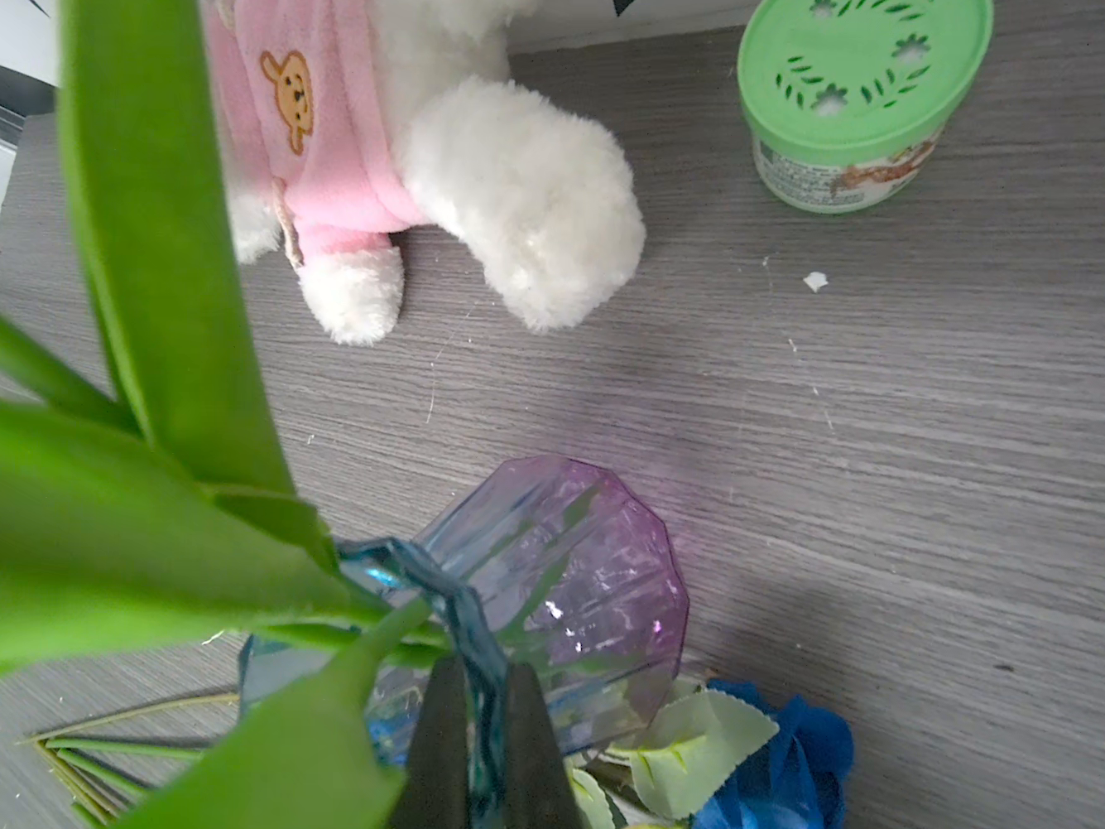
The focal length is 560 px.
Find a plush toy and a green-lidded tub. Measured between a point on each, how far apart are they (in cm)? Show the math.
Plush toy: pixel (420, 128), depth ≈ 22.4 cm
Green-lidded tub: pixel (860, 69), depth ≈ 17.3 cm
Difference across the image ≈ 14.6 cm
Depth difference = 22.4 − 17.3 = 5.1 cm
Straight-line distance = √(difference across the image² + depth difference²) = √(14.6² + 5.1²) = 15.5 cm
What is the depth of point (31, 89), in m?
0.527
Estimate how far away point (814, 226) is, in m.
0.220
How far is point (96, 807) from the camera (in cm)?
35.4
